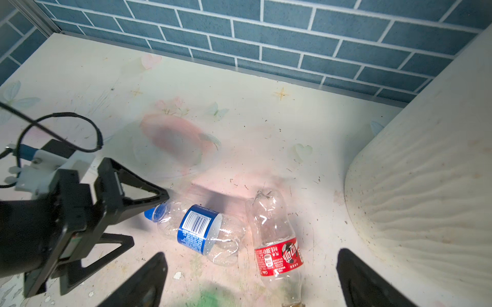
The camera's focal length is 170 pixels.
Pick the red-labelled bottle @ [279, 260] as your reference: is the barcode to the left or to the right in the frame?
left
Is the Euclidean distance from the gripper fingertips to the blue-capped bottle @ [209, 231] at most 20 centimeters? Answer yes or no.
Yes
